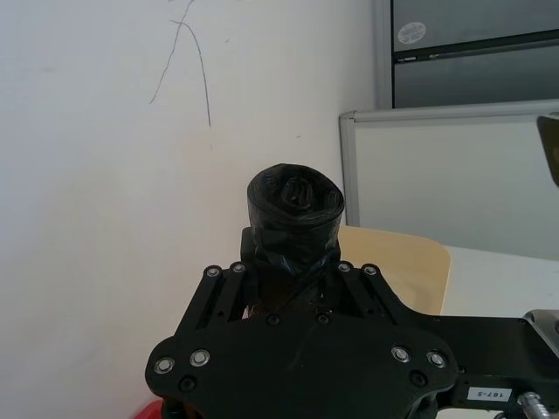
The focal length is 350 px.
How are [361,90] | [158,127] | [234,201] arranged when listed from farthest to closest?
1. [361,90]
2. [234,201]
3. [158,127]

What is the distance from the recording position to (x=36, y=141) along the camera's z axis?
242mm

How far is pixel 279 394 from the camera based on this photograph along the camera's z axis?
3.40 inches

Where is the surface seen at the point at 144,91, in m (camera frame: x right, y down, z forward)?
(-0.122, -0.109, 0.310)

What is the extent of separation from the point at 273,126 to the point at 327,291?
16.01 inches

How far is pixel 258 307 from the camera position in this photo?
0.160 metres

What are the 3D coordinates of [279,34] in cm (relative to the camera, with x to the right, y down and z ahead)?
(0.1, -25.7, 49.8)

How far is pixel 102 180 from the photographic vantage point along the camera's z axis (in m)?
0.293

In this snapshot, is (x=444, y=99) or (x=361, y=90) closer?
(x=361, y=90)

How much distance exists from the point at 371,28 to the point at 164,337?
2.965 ft

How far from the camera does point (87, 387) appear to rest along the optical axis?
0.975 feet

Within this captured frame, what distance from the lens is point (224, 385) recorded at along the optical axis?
0.294 feet

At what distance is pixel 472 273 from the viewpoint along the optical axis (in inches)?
25.71

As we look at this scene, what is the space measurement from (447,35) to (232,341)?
46.77 inches

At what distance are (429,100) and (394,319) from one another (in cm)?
113.8

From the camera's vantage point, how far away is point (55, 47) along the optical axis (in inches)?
9.38

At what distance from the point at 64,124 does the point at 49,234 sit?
8.4 cm

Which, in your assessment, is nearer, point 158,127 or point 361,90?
point 158,127

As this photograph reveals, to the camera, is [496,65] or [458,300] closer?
[458,300]

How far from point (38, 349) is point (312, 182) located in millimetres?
253

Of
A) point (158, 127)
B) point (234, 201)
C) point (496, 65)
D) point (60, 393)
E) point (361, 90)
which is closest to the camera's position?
point (60, 393)

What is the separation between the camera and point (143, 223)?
340mm

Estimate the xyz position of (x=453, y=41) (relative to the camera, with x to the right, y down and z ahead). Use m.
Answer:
(0.521, -0.505, 1.012)
